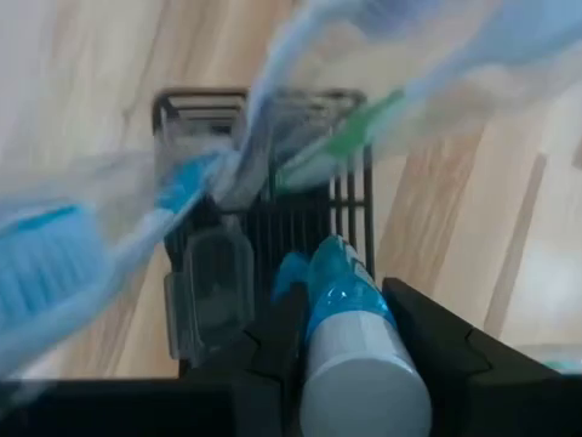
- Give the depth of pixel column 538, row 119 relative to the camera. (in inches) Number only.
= 10.2
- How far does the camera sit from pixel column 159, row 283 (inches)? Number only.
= 9.1
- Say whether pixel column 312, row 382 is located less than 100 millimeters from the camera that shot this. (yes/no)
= Yes.
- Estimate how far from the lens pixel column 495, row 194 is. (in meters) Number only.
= 0.257
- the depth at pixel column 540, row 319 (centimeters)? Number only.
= 26.8
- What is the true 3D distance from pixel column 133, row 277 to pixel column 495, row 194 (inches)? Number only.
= 9.2
